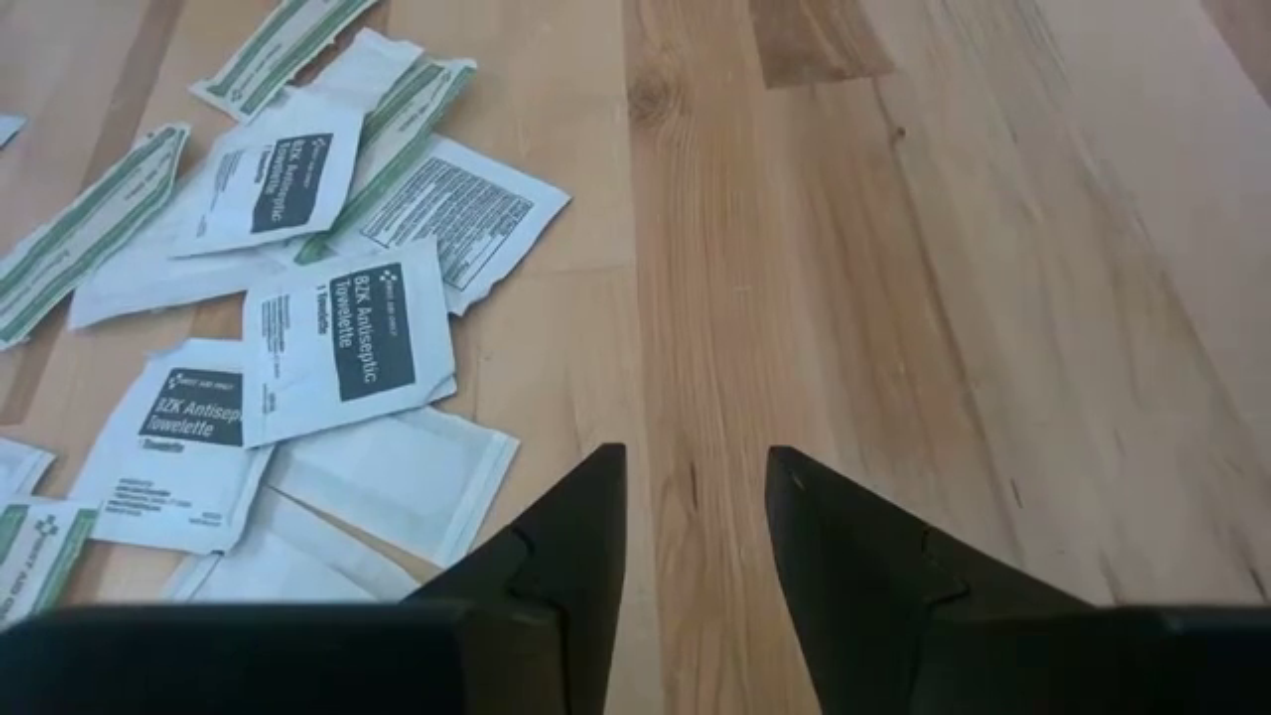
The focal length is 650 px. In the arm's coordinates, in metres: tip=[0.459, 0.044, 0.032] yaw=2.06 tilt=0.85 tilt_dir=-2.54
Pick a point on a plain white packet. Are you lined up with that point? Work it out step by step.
Plain white packet: pixel (400, 473)
Going straight down, the gripper lands at: (713, 520)
Error right in the image ≈ -0.077 m
Error up in the image ≈ 0.014 m
Image right, in the arm's axes = (cos(yaw), sin(yaw)) = (cos(2.06), sin(2.06)) = (-0.470, 0.883)
Image up, in the arm's axes = (-sin(yaw), cos(yaw)) = (-0.883, -0.470)
Move = error right × image right + error up × image up = -0.077 × (-0.470, 0.883) + 0.014 × (-0.883, -0.470) = (0.024, -0.075) m
Target = tip + move = (0.459, 0.044) + (0.024, -0.075) = (0.483, -0.031) m
Length of the move = √(0.024² + (-0.075)²) = 0.079 m
Lined up (within 0.02 m)? 0.079 ≥ 0.02, so no
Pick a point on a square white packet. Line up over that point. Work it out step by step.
Square white packet: pixel (346, 326)
Going straight down, the gripper lands at: (713, 520)
Error right in the image ≈ -0.098 m
Error up in the image ≈ 0.054 m
Image right, in the arm's axes = (cos(yaw), sin(yaw)) = (cos(2.06), sin(2.06)) = (-0.470, 0.883)
Image up, in the arm's axes = (-sin(yaw), cos(yaw)) = (-0.883, -0.470)
Move = error right × image right + error up × image up = -0.098 × (-0.470, 0.883) + 0.054 × (-0.883, -0.470) = (-0.002, -0.112) m
Target = tip + move = (0.459, 0.044) + (-0.002, -0.112) = (0.457, -0.068) m
Length of the move = √((-0.002)² + (-0.112)²) = 0.112 m
Lined up before the move (within 0.02 m)? 0.112 ≥ 0.02, so no
